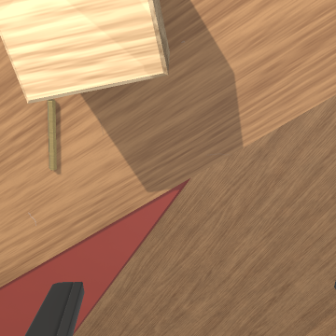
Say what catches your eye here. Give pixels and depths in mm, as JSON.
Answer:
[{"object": "block", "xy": [81, 44], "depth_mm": 121}]

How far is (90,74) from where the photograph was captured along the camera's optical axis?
4.96 inches

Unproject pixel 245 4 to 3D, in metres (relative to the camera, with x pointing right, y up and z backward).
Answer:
(0.036, 0.077, -0.163)

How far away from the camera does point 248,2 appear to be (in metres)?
0.163

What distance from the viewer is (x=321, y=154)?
1063 millimetres

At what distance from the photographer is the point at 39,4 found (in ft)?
0.380

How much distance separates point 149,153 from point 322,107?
0.932 metres

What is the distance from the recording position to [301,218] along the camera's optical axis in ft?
3.847

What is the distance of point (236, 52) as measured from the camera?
173mm

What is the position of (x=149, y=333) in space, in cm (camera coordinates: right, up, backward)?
(-7.4, -68.0, -144.3)

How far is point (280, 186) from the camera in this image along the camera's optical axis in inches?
43.95

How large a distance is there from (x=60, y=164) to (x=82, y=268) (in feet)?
0.263

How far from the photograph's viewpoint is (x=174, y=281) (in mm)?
1310
